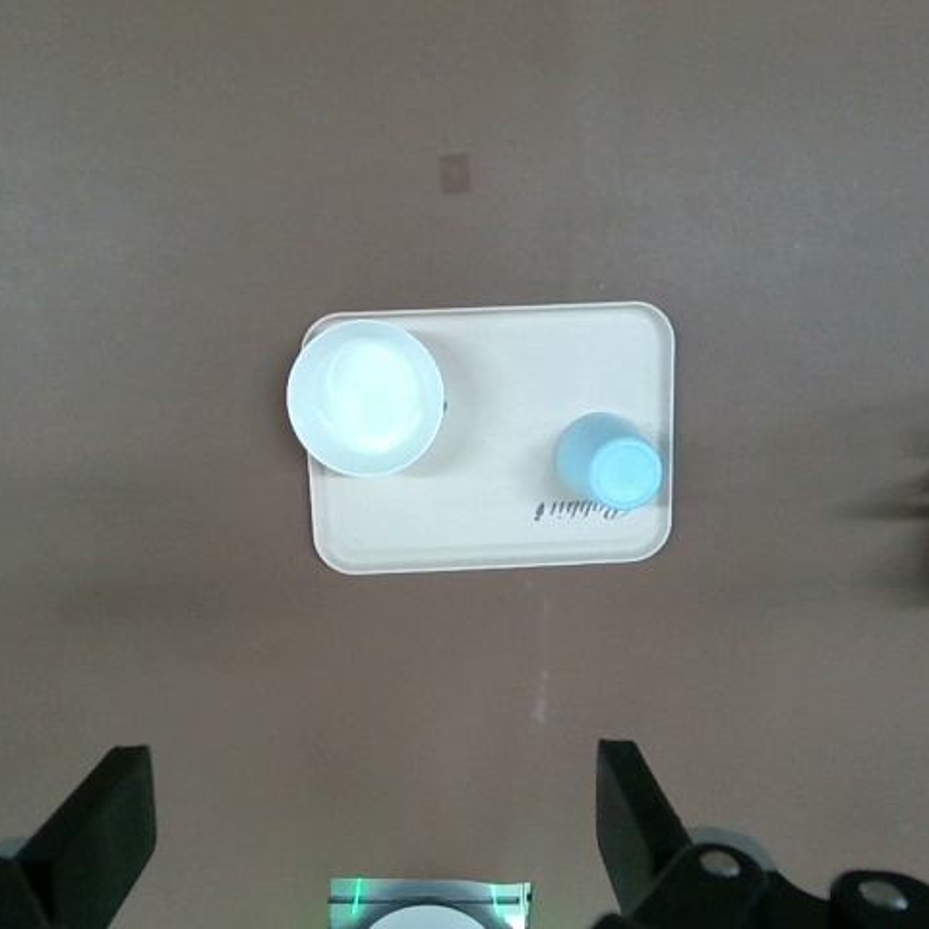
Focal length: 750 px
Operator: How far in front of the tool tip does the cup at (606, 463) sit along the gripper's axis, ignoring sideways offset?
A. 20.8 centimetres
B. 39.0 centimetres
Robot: B. 39.0 centimetres
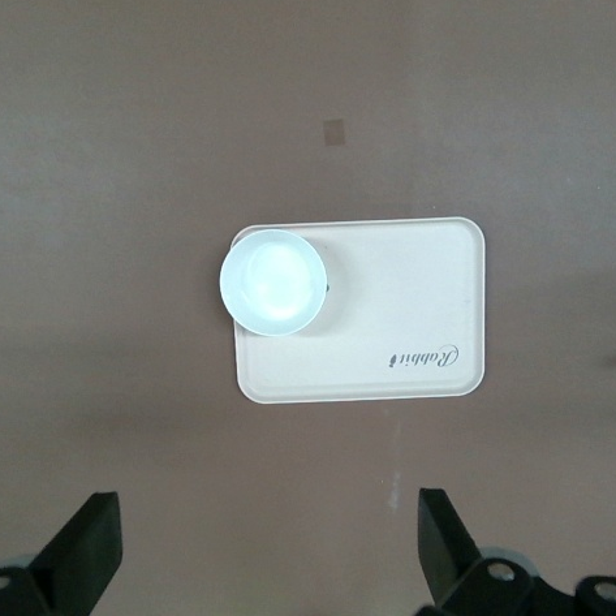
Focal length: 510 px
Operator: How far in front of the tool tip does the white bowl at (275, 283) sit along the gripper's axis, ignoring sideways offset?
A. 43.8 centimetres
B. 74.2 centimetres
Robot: A. 43.8 centimetres
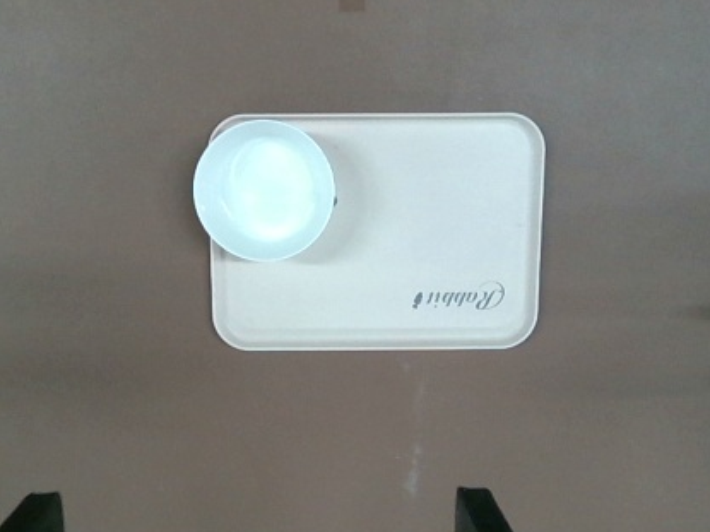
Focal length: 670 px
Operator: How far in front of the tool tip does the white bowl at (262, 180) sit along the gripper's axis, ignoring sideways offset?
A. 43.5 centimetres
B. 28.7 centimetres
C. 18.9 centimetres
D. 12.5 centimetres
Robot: A. 43.5 centimetres
